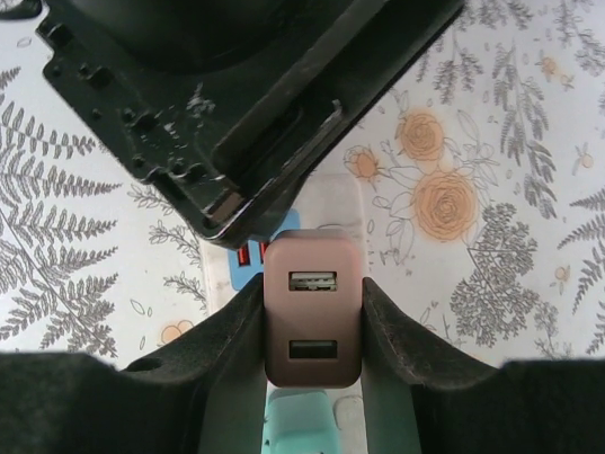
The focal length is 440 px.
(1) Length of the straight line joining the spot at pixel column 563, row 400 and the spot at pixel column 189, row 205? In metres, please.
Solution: About 0.101 m.
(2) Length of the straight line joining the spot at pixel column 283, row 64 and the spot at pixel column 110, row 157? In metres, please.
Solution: About 0.147 m.
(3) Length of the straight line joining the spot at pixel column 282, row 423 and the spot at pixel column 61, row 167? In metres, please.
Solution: About 0.154 m.
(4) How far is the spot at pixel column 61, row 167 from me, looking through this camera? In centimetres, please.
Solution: About 21.3 cm.
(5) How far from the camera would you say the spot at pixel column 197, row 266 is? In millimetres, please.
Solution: About 226 mm.
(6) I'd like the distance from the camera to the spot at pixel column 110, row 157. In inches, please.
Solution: About 8.5 in.
